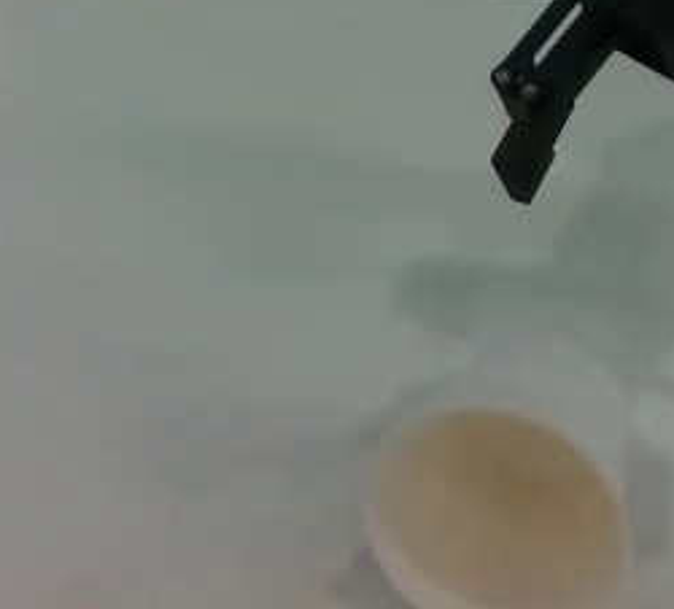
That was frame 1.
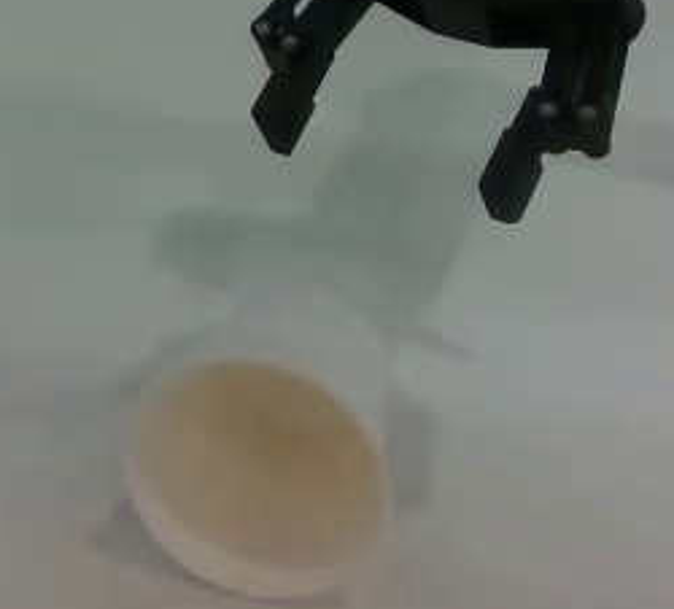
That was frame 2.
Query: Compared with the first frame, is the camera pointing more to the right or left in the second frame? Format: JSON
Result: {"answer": "right"}
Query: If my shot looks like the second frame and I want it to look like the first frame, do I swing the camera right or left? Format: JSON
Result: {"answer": "left"}
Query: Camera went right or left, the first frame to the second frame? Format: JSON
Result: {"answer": "right"}
